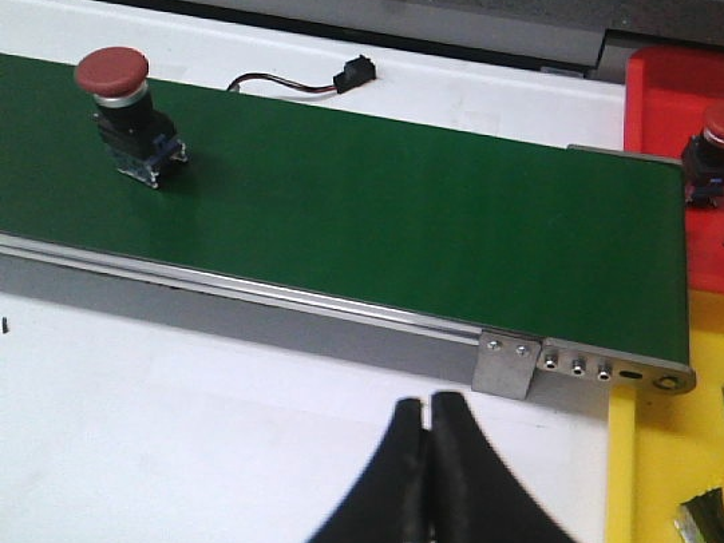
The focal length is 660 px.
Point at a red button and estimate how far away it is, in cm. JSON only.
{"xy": [114, 71], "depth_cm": 35.0}
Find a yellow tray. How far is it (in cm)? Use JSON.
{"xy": [673, 448], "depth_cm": 38.8}
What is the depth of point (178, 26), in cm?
62.1
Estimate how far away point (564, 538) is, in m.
0.071
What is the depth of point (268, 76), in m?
0.563
